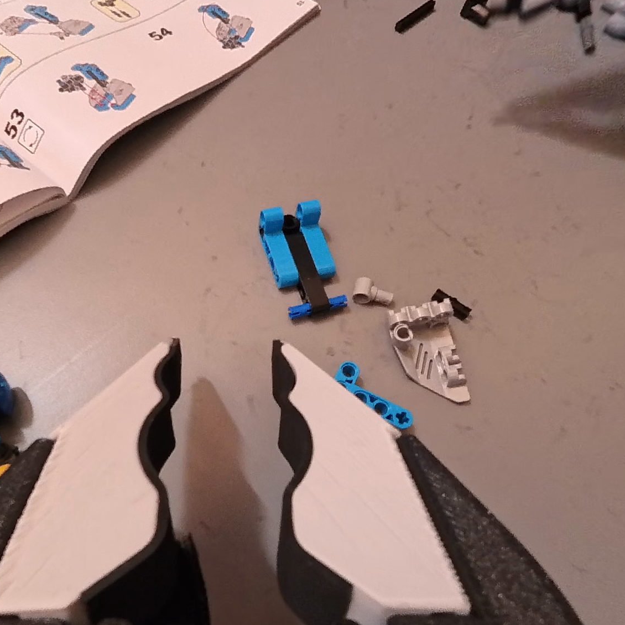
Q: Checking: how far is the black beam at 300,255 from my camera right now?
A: Approx. 19.2 centimetres.
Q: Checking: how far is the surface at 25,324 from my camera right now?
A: Approx. 15.9 centimetres.
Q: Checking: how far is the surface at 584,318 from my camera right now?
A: Approx. 21.1 centimetres.
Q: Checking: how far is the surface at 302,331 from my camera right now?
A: Approx. 18.3 centimetres.
